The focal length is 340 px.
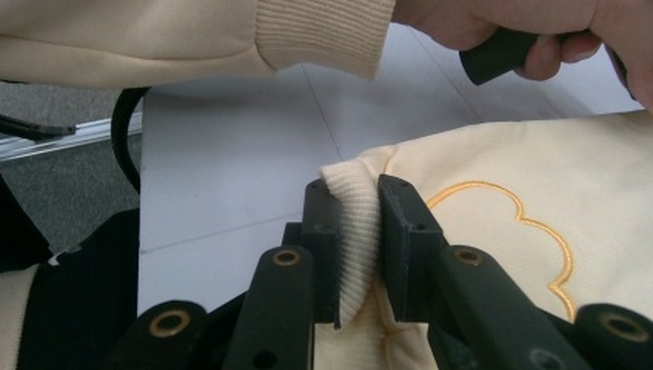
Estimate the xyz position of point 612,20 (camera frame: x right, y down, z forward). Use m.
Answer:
(0.111, -0.064, 0.129)

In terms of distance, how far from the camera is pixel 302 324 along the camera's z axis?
52 millimetres

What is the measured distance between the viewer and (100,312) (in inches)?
7.68

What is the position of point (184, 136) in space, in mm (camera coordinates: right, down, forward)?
(-82, -28, 193)

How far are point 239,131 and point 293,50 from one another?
6.6cm

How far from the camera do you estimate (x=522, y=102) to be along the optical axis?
21.4 centimetres

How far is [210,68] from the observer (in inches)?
6.15

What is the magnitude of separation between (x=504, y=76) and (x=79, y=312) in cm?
30.9

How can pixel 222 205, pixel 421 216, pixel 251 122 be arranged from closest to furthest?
1. pixel 421 216
2. pixel 222 205
3. pixel 251 122

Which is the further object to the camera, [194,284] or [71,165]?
[71,165]

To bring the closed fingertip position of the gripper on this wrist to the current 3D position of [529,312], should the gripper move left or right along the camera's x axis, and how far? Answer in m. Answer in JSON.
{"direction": "right", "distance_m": 0.024}

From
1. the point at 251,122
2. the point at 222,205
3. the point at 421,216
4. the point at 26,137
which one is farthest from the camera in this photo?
the point at 26,137

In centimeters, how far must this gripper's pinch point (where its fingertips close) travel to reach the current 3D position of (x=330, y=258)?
3.8

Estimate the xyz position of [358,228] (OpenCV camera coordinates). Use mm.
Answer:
(9, 12, 91)

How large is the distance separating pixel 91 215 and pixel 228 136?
908mm

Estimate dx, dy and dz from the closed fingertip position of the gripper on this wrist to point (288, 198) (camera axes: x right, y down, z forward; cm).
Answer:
(-2.8, 0.0, 5.9)

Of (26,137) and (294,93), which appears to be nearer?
(294,93)

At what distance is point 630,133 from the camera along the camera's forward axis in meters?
0.167

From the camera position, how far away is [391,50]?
0.800 ft

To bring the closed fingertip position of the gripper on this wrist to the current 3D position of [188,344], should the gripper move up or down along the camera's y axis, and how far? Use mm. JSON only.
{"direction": "down", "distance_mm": 18}

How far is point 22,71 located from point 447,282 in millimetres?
201

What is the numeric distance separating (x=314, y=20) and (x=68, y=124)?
124.1 centimetres

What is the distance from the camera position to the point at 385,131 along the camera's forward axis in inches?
7.79

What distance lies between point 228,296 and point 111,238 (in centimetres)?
13.5

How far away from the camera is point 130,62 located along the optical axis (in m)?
0.151

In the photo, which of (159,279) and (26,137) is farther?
(26,137)

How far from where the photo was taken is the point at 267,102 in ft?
0.690
